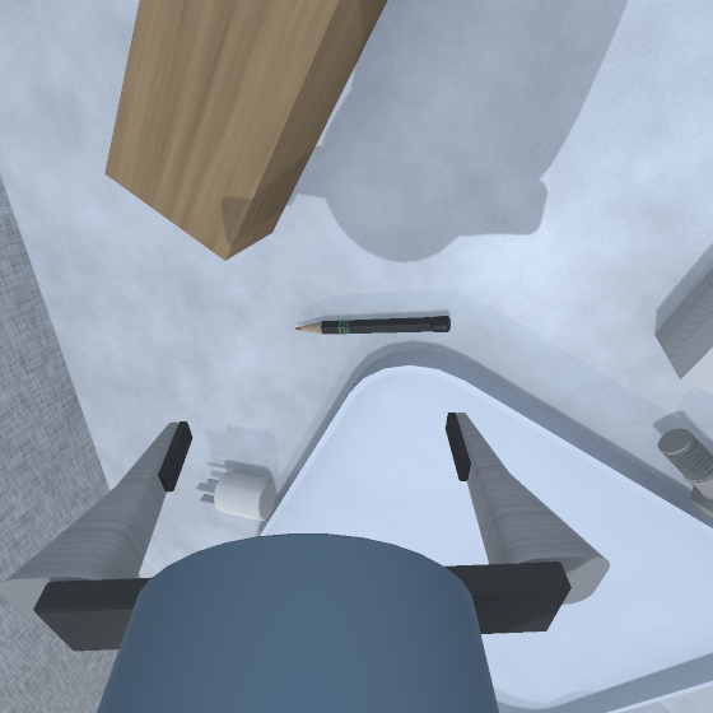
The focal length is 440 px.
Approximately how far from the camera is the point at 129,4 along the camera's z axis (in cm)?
19.6

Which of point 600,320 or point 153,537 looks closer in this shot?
point 600,320

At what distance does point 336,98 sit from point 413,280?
0.088 metres

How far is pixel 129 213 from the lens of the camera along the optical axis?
25.3 centimetres

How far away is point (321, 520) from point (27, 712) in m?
0.631

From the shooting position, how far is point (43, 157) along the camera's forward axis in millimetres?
251

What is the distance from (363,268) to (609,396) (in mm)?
142

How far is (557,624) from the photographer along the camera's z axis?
32.0 cm

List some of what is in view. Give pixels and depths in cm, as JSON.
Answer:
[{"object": "bolt", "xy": [691, 465], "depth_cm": 20.7}, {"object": "tray", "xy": [433, 516], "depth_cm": 30.1}, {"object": "pencil", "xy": [381, 326], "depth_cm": 23.2}, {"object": "block", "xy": [231, 107], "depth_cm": 15.9}, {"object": "plug", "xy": [241, 495], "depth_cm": 32.1}]

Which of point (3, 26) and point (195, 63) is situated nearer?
point (195, 63)

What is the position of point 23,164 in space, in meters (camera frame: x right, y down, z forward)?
(-0.197, -0.113, 0.258)

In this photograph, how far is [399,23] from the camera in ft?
0.560

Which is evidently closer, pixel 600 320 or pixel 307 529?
pixel 600 320

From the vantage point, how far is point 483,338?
0.744ft

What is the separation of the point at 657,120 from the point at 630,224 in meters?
0.038

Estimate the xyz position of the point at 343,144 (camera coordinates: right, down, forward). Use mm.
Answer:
(-6, -97, 199)

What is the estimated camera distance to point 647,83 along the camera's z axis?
0.158 meters

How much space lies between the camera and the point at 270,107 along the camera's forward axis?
155 mm
